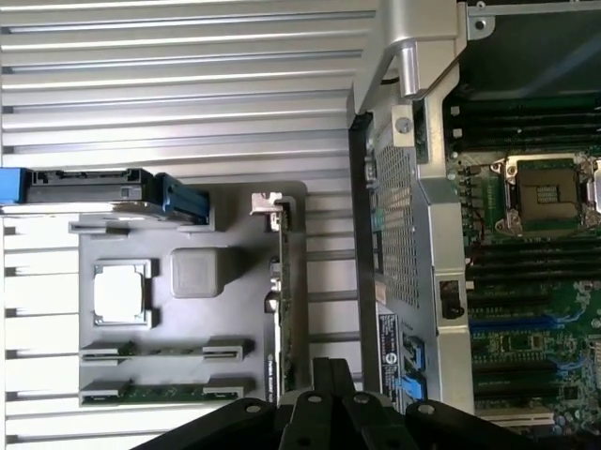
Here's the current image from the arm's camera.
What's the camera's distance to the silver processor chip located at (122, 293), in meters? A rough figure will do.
0.34 meters

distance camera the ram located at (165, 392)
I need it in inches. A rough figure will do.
13 inches

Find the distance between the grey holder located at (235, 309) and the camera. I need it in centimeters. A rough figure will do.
35 centimeters

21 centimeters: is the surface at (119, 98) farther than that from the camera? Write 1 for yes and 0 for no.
1

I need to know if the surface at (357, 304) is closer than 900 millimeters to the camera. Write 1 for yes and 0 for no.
1

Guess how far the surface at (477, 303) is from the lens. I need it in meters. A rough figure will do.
0.34 meters

